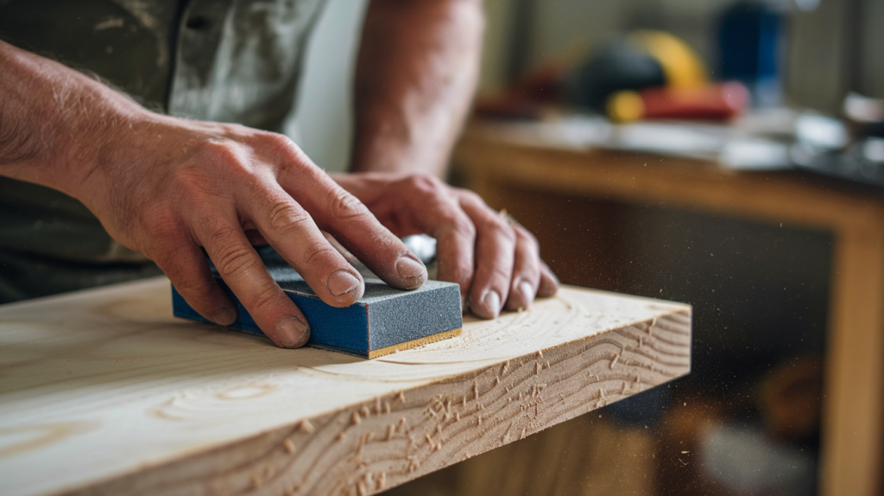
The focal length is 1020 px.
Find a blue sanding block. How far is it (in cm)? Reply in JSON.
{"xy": [360, 318], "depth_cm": 39.6}
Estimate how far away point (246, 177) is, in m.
0.421
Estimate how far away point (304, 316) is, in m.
0.418
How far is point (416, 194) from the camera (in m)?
0.504
